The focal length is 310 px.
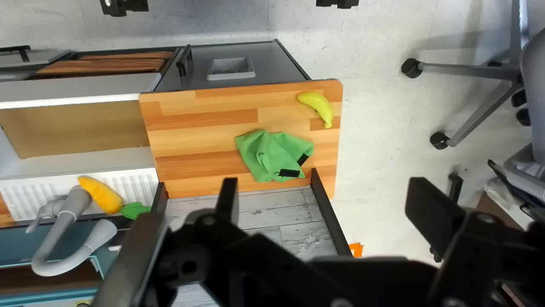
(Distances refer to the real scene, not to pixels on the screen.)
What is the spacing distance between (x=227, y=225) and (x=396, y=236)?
1691 mm

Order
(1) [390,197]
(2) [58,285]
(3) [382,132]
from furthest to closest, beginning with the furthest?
(1) [390,197] → (3) [382,132] → (2) [58,285]

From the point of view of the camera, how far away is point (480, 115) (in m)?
1.106

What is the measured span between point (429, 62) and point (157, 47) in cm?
97.2

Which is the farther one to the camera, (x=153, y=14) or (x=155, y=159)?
(x=153, y=14)

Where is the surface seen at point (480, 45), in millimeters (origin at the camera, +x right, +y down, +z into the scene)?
(774, -408, 1167)

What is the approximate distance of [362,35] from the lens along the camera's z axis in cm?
110.5

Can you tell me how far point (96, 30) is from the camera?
1026 mm

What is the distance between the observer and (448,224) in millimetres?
123

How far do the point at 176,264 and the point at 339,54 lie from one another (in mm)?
1137

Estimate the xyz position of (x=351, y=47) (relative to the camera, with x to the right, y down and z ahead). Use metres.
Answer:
(0.280, -0.386, 1.121)

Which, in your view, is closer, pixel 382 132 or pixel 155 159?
pixel 155 159

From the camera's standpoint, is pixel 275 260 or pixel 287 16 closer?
pixel 275 260

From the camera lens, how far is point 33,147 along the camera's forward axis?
2.319 ft

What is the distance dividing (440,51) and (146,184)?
1.111 metres

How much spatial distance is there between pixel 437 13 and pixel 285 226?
963mm

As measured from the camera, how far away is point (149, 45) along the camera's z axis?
1066mm

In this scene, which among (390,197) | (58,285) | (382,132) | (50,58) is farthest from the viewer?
(390,197)

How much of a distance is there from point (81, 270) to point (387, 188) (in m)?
1.228

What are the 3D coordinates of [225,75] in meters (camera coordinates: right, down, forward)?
(-0.102, -0.168, 0.665)

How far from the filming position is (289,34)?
1082 millimetres

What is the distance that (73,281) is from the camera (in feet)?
2.071

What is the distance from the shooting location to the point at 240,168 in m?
0.691
